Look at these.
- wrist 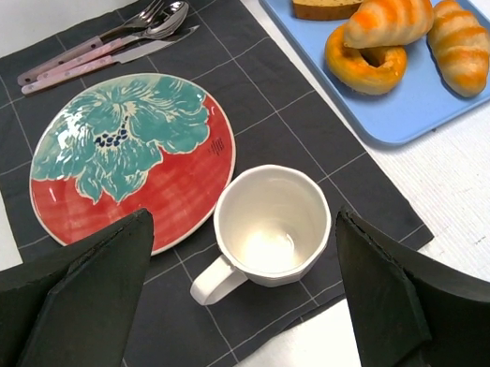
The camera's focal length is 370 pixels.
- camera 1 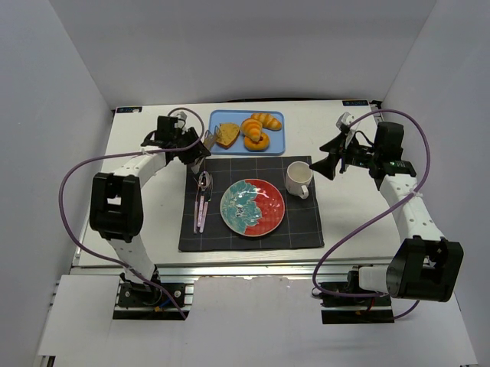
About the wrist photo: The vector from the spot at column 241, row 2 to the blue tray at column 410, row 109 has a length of 266 mm.
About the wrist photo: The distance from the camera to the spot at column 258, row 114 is 423 mm.
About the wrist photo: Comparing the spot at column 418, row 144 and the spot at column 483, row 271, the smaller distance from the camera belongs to the spot at column 483, row 271.
